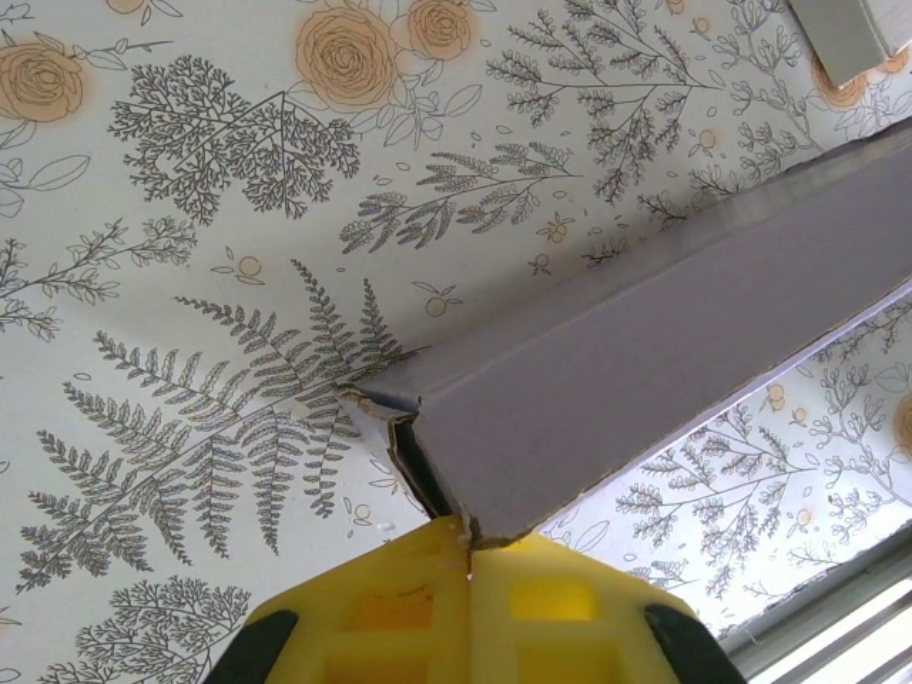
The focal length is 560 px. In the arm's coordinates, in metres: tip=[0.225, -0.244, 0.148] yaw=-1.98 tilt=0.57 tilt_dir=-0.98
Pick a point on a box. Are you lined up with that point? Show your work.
Box: pixel (552, 398)
Where the gripper would land: (359, 438)
Offset right in the picture ≈ 0.014 m
Offset up in the picture ≈ 0.025 m
Picture right, in the arm's axes = (cos(yaw), sin(yaw)) = (cos(-1.98), sin(-1.98)) = (-0.398, -0.917)
Picture up, in the arm's axes = (-sin(yaw), cos(yaw)) = (0.917, -0.398)
Move = offset right · picture right + offset up · picture up = 0.014 · (-0.398, -0.917) + 0.025 · (0.917, -0.398) = (0.017, -0.023) m
Goal = tip + move = (0.225, -0.244) + (0.017, -0.023) = (0.242, -0.267) m
Length of the move = √(0.017² + (-0.023)²) = 0.029 m
Lined up (within 0.02 m)? 0.029 ≥ 0.02, so no
